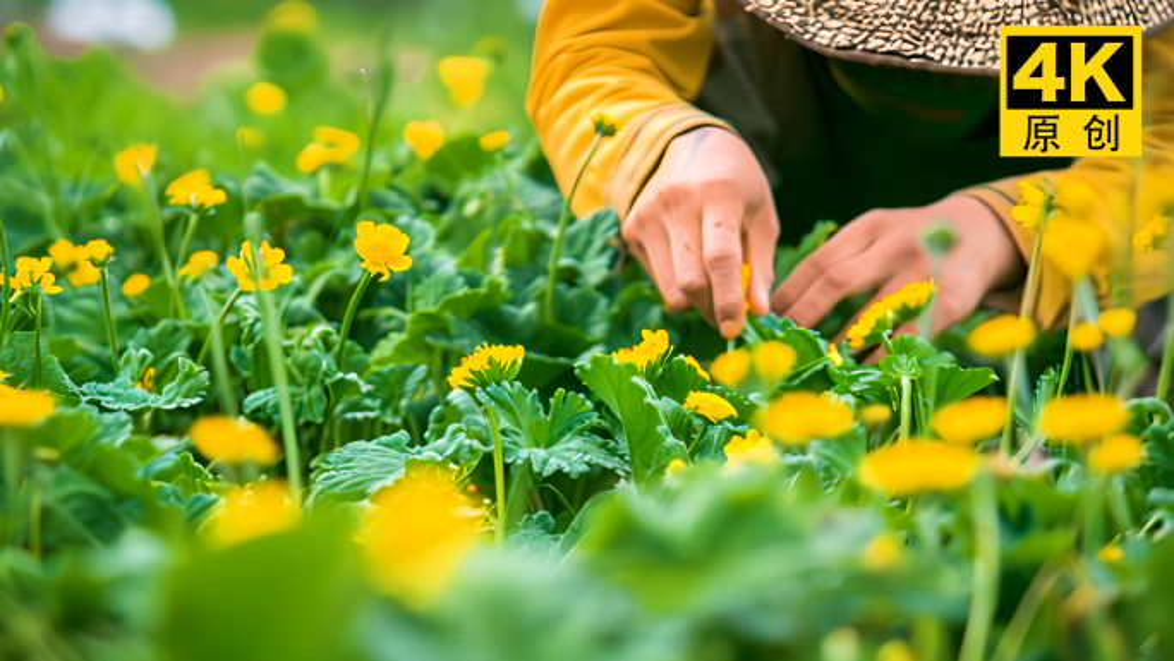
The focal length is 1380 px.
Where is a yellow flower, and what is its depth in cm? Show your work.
Position in the image: (419, 534)
Endpoints: (399, 598), (438, 469)
Size in the image = sqrt((438 - 399)^2 + (598 - 469)^2) = 135 px
Physical size ≈ 5.0 cm
Distance from the camera = focal length * physical size / size in the image = 1380 * 5.0 / 135 = 51.1 cm
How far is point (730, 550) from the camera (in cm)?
51.3
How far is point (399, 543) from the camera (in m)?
0.506
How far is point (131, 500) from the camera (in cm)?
62.1
